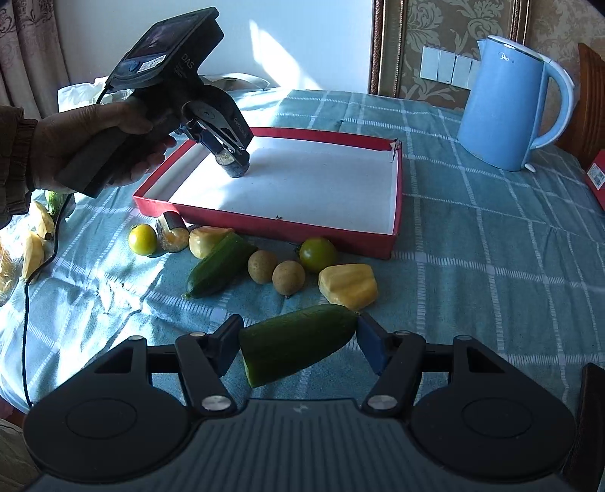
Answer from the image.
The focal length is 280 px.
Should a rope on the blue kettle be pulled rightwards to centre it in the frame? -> No
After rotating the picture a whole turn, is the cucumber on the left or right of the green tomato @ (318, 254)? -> Left
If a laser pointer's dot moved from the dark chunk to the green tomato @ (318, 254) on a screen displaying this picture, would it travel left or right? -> Right
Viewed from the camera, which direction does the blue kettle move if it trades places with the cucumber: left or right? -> Left
